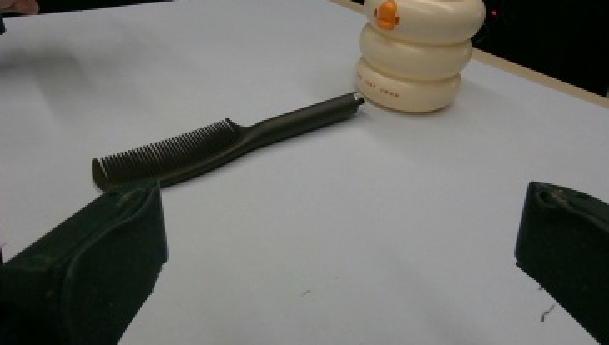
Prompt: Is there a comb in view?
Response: Yes, there is

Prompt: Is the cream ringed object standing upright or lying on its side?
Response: Standing upright

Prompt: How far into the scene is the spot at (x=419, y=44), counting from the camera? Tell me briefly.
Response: 29.6 centimetres or so.

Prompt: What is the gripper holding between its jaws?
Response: Nothing

